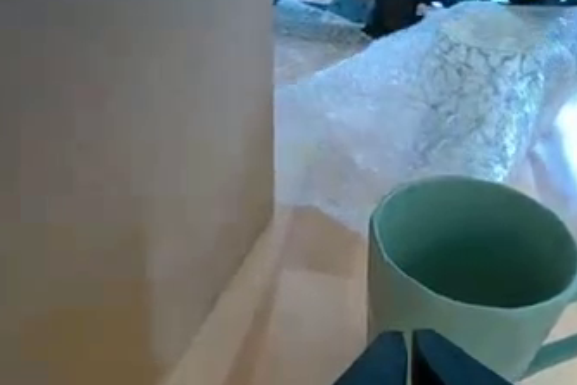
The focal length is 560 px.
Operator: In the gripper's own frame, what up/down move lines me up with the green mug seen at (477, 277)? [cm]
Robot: 4.0 centimeters down.
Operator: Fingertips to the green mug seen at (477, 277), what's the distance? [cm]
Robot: 16.4 centimeters.
